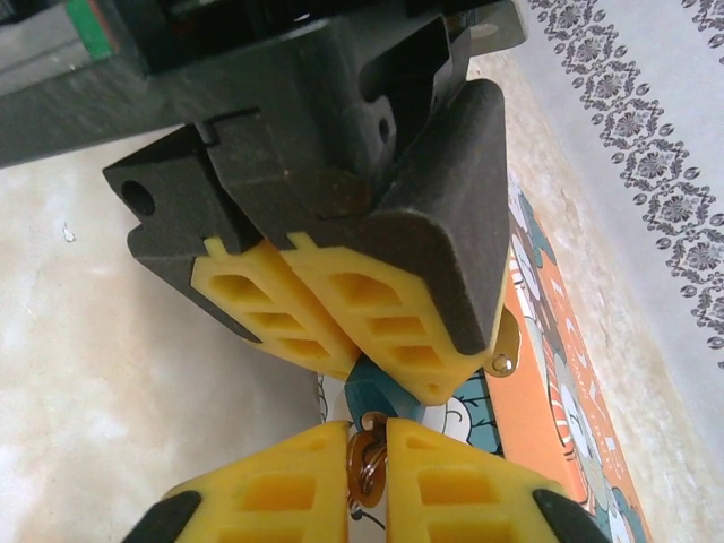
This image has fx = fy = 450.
Question: How far away does the teal-bodied padlock located at (379, 394) sit from the point where this was shot in m? Digits only.
Answer: 0.095

Question: Please tell me the depth of the small brownish key located at (364, 475) as seen from the camera. In m, please. Digits only.
Answer: 0.090

Question: I need to know which of the spot at (537, 32) and the spot at (680, 161) is farther from the camera.
Answer: spot at (537, 32)

Question: Let me know whether the spot at (16, 329) is farther from the camera than 0.24 meters.
Answer: no

Question: Depth comparison between the spot at (13, 196) and the spot at (651, 434): which is farther?
Answer: spot at (651, 434)

Question: Tell me if the spot at (662, 290) is beyond 0.3 meters from the camera.
Answer: yes

Question: Distance of the spot at (627, 412) from the lens in m? Digits only.
Answer: 0.370

